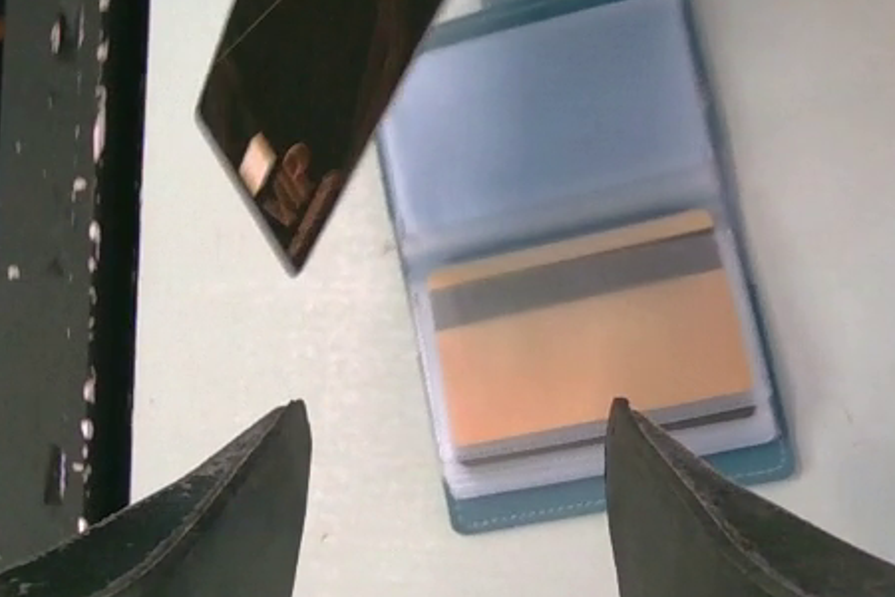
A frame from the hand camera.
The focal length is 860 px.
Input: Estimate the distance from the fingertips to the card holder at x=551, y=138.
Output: 13.3 cm
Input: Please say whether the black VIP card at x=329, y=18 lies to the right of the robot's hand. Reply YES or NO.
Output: NO
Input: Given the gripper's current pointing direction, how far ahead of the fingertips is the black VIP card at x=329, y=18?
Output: 7.1 cm
